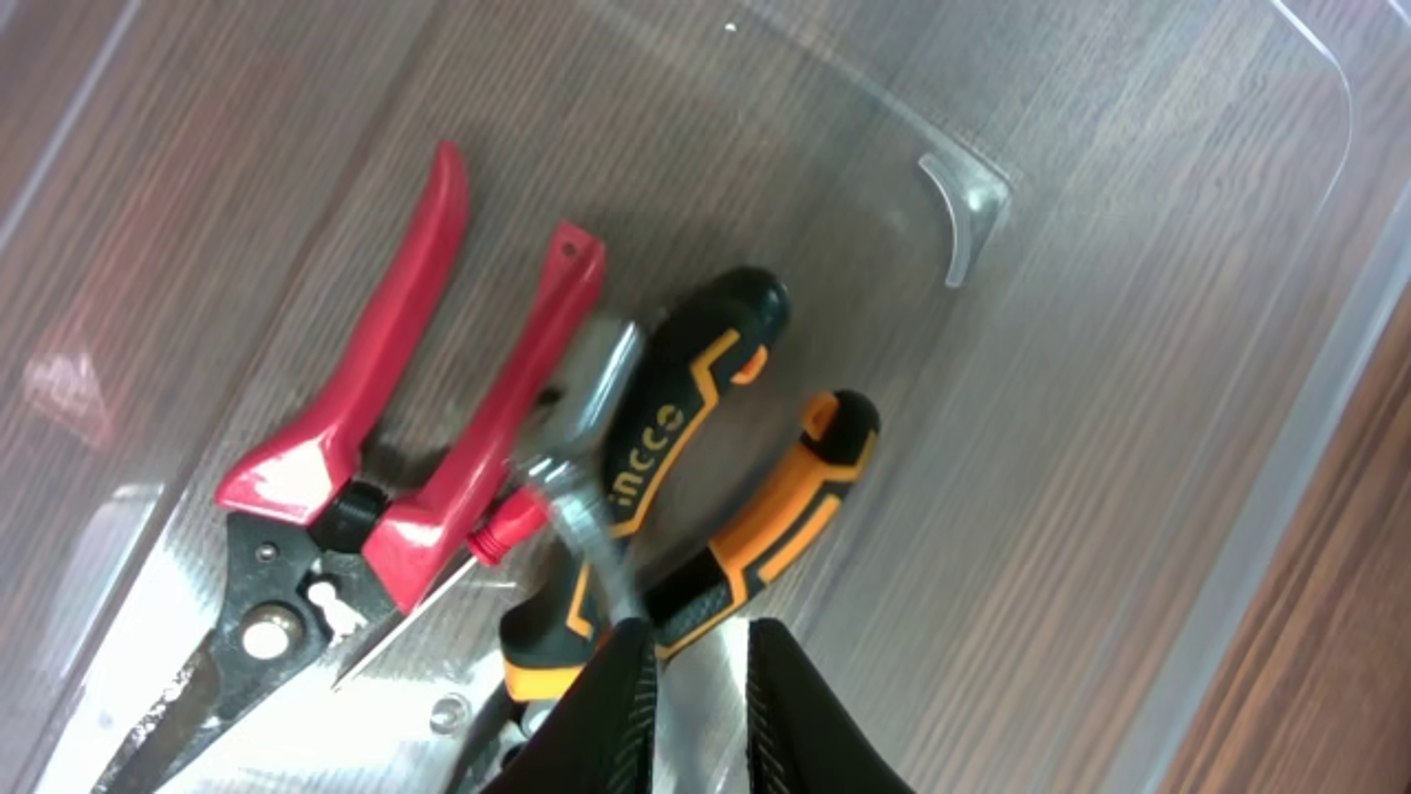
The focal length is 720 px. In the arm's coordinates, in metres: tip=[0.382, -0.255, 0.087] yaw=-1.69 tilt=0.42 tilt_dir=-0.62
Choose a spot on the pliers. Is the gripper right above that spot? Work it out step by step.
Pliers: at (340, 548)
Spot straight below the gripper: (641, 526)
Error right in the picture ≈ -0.067 m
Error up in the picture ≈ -0.008 m
Picture right, in the arm's axes = (cos(yaw), sin(yaw)) = (cos(-1.69), sin(-1.69)) = (-0.119, -0.993)
Picture up, in the arm's axes = (-sin(yaw), cos(yaw)) = (0.993, -0.119)
Move = error right * picture right + error up * picture up = -0.067 * (-0.119, -0.993) + (-0.008) * (0.993, -0.119) = (0.000, 0.067) m
Target = tip + move = (0.382, -0.255) + (0.000, 0.067) = (0.382, -0.188) m
Length of the move = sqrt(0.000^2 + 0.067^2) = 0.067 m
Lined up (within 0.02 m)? 0.067 >= 0.02, so no
